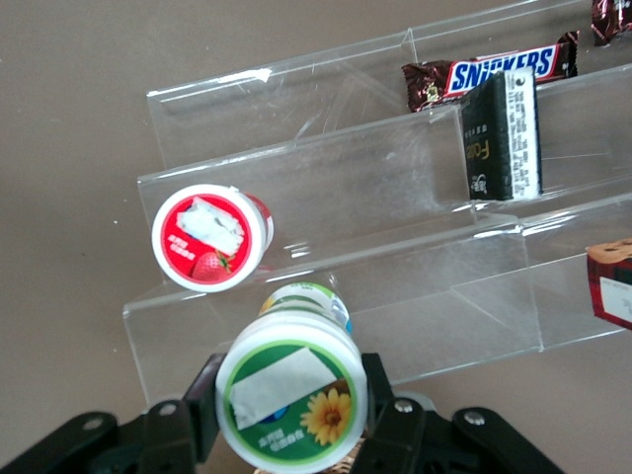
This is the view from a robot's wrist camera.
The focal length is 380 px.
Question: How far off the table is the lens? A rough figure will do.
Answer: 36 centimetres

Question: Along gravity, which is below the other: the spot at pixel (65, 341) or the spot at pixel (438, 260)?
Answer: the spot at pixel (65, 341)

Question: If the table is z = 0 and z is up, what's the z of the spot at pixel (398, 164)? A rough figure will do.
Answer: 8 centimetres

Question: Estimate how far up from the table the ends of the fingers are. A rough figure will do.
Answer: 21 centimetres

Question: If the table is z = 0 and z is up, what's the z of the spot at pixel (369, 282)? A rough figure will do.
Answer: 15 centimetres

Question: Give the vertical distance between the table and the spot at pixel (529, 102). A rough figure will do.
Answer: 14 centimetres

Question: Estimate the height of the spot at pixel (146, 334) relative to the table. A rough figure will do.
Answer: 15 centimetres

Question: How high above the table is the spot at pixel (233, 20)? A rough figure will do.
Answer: 0 centimetres

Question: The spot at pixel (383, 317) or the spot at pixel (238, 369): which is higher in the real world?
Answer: the spot at pixel (238, 369)

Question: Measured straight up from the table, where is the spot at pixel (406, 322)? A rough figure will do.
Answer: 15 centimetres

